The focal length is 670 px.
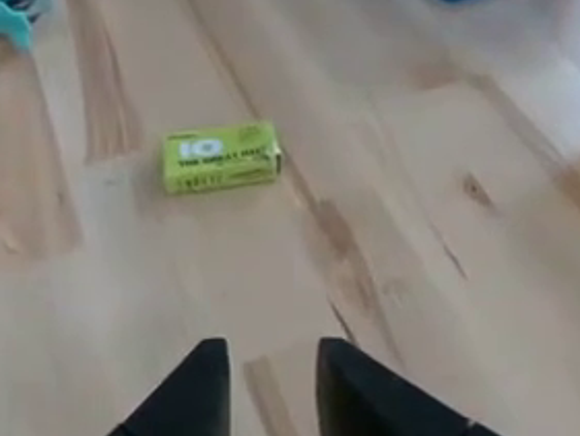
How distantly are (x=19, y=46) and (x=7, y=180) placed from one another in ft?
0.351

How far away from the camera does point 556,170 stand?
0.319m

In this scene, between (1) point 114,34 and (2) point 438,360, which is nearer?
(2) point 438,360

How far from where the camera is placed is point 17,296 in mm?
272

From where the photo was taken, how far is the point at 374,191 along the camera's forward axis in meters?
0.310

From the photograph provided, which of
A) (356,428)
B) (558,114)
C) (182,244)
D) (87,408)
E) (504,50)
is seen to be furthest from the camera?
(504,50)

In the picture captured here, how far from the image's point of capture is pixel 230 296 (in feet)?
0.896

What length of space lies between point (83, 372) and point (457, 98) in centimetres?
22.5

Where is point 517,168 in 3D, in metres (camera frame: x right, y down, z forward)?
(0.102, -0.022, 0.320)

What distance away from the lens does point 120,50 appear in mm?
377

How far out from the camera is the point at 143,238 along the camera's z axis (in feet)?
0.958

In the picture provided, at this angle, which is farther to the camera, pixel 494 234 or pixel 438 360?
pixel 494 234

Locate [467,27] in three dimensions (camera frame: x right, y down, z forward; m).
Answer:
(0.096, -0.104, 0.388)

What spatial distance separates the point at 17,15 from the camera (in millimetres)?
368

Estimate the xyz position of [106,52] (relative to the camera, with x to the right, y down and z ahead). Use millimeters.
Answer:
(-104, -93, 376)

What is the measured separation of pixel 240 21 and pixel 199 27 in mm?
24

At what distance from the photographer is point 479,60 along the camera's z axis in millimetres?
369

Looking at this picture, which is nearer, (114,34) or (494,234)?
(494,234)

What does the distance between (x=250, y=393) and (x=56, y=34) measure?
0.837ft

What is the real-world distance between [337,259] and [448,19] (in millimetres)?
180

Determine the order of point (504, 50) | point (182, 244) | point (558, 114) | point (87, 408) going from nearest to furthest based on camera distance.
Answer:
1. point (87, 408)
2. point (182, 244)
3. point (558, 114)
4. point (504, 50)

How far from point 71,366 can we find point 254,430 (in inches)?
3.00

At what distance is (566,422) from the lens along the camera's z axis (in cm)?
24.1
